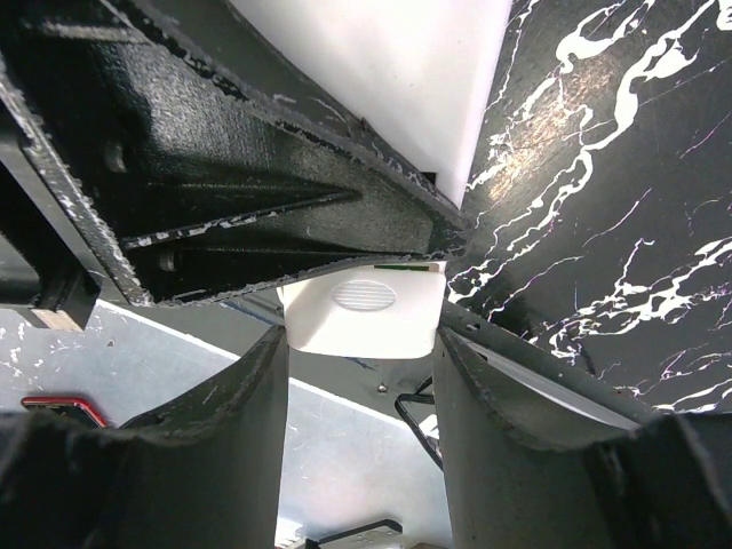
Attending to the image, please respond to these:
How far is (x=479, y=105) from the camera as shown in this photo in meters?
0.089

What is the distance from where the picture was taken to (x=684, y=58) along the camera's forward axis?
22.8 centimetres

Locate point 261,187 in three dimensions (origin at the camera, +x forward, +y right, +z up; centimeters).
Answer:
(9.4, -2.3, 1.9)

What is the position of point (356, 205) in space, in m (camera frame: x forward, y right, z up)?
(0.101, -0.003, 0.017)

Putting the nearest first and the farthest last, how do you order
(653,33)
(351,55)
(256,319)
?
(351,55) < (653,33) < (256,319)

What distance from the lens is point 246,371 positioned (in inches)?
4.04

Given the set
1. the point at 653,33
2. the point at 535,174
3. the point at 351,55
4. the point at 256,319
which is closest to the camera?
the point at 351,55

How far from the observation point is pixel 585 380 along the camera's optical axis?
412mm

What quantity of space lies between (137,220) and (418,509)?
63.1cm

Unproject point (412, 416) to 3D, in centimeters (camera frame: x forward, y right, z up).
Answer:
(44.5, 4.1, -13.6)

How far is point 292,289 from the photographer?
14.4 cm

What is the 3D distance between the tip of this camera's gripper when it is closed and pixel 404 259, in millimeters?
43

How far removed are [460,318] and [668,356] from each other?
18.3cm

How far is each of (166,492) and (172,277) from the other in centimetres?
6.2

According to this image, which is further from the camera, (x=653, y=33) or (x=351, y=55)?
(x=653, y=33)

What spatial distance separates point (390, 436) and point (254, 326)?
20.7 centimetres

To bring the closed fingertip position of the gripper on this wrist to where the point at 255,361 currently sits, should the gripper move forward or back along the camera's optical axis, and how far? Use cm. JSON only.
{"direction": "back", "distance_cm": 4.1}

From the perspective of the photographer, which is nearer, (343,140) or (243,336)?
(343,140)

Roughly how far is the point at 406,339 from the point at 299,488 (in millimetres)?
527

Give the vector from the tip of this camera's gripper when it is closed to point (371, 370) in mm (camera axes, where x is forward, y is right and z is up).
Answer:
(262, 2, -64)

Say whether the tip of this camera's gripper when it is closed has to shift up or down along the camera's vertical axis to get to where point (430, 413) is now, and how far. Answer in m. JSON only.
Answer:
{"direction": "down", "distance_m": 0.112}

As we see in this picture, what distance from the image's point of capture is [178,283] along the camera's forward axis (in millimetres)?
105

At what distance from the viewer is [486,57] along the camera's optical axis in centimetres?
8.1

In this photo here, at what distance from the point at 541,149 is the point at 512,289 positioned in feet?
0.374

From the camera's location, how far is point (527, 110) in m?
0.250

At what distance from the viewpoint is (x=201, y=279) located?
0.349 feet

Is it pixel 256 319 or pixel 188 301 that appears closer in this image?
pixel 188 301
